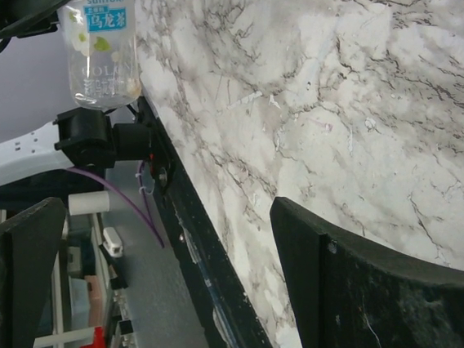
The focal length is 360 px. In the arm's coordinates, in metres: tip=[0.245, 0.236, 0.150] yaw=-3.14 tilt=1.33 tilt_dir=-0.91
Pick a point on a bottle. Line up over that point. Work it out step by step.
Bottle: at (98, 16)
Where the gripper would land: (395, 188)
Offset right in the image ~ -0.136 m
Offset up in the image ~ 0.127 m
Image right, in the arm's axes = (cos(yaw), sin(yaw)) = (cos(-3.14), sin(-3.14)) = (-1.000, -0.002)
Image up, in the arm's axes = (-sin(yaw), cos(yaw)) = (0.002, -1.000)
Move = offset right * image right + offset up * image up = -0.136 * (-1.000, -0.002) + 0.127 * (0.002, -1.000) = (0.136, -0.127) m
Goal = tip + move = (0.245, 0.236) + (0.136, -0.127) = (0.381, 0.109) m
Distance to move = sqrt(0.136**2 + (-0.127)**2) = 0.186 m
Lined up before moving (within 0.02 m)? 0.186 >= 0.02, so no
